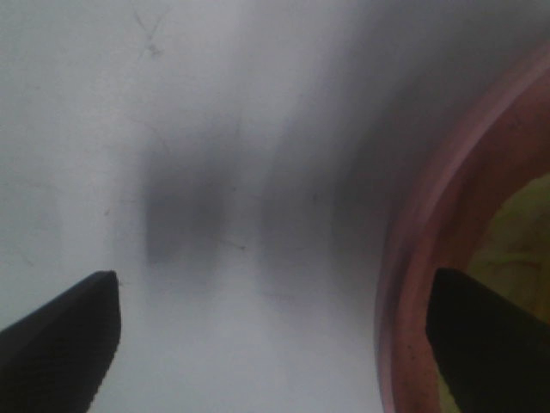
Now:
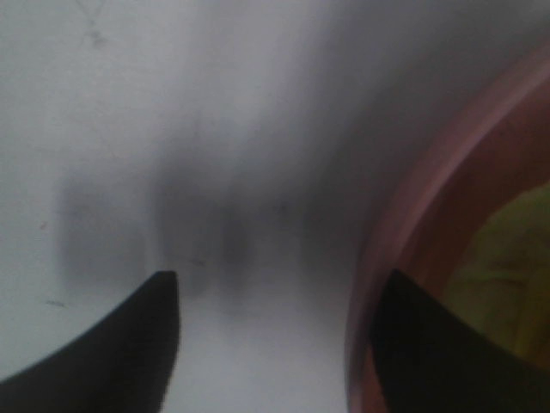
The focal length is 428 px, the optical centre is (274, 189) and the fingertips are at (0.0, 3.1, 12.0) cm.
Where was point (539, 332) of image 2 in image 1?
out of view
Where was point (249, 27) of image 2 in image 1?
[282, 36]
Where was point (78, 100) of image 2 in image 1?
[138, 103]
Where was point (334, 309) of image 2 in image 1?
[361, 290]
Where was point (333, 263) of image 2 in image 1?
[361, 248]
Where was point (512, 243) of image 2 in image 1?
[526, 224]
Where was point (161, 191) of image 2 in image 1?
[208, 182]
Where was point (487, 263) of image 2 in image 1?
[504, 246]
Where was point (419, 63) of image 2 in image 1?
[434, 64]
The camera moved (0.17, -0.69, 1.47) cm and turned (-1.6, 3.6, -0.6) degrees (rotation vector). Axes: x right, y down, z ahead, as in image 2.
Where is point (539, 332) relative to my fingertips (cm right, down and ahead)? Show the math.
In image 1: out of view, so can't triangulate
Depth by eye ~ 11.5 cm
Right of the camera = (x - centre x) * depth / focal length = (539 - 274) * 11.5 / 428 = 7.1 cm
Down from the camera = (y - centre y) * depth / focal length = (332 - 189) * 11.5 / 428 = 3.8 cm
From the fingertips = (right, down, depth) - fingertips = (7.1, 3.8, 11.5) - (0.0, 3.1, 12.0) = (7.1, 0.7, -0.5) cm
If I closed now, would that point be between the fingertips? no
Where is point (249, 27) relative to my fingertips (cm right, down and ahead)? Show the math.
In image 1: (282, 36)
Lens distortion: small, but there's too little parallax to triangulate reliably
Depth by eye ~ 11.1 cm
Right of the camera = (x - centre x) * depth / focal length = (249 - 274) * 11.1 / 428 = -0.6 cm
Down from the camera = (y - centre y) * depth / focal length = (27 - 189) * 11.1 / 428 = -4.2 cm
From the fingertips = (right, down, depth) - fingertips = (-0.6, -4.2, 11.1) - (0.0, 3.1, 12.0) = (-0.6, -7.3, -0.9) cm
If I closed now, would that point be between the fingertips? no
